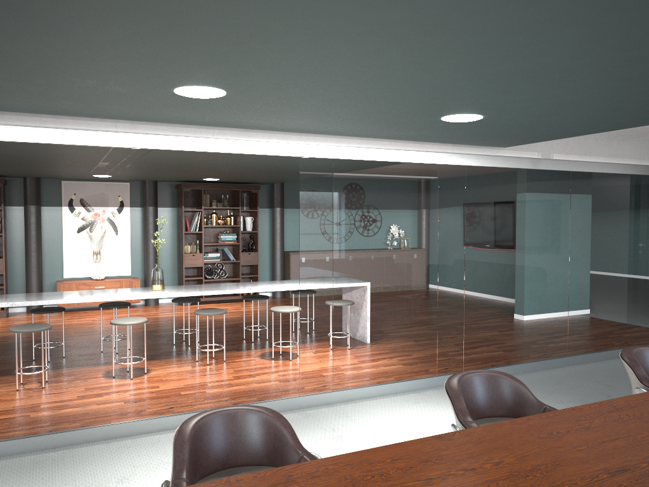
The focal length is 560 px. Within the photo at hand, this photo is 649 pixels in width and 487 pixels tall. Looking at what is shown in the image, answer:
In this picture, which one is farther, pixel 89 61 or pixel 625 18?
pixel 89 61

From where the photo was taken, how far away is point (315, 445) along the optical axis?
353 centimetres

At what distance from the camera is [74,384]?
482 cm

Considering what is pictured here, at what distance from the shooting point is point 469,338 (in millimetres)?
4901

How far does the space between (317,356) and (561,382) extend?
225 cm

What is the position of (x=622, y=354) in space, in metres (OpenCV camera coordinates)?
(1.50, 0.56, 2.82)

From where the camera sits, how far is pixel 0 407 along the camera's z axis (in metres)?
4.24

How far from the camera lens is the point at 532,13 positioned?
167 centimetres

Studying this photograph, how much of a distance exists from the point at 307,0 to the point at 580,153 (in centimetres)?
445

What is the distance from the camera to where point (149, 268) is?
9.13 m

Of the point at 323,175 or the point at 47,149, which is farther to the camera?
the point at 47,149

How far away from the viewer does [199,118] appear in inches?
134

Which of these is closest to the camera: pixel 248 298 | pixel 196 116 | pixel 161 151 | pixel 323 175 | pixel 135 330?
pixel 196 116

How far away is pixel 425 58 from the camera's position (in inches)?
83.8

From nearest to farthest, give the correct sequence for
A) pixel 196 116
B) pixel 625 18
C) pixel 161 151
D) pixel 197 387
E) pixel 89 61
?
pixel 625 18, pixel 89 61, pixel 196 116, pixel 197 387, pixel 161 151

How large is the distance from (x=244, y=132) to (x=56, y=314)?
589 centimetres

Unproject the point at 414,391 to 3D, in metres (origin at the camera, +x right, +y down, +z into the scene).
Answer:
(0.74, 1.22, 4.64)

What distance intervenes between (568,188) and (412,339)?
2189mm

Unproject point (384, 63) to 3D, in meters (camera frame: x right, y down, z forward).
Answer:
(0.23, -0.71, 2.20)

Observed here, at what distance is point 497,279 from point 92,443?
3.47 meters

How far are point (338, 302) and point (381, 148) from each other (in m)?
1.24

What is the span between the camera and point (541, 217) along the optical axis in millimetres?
5217
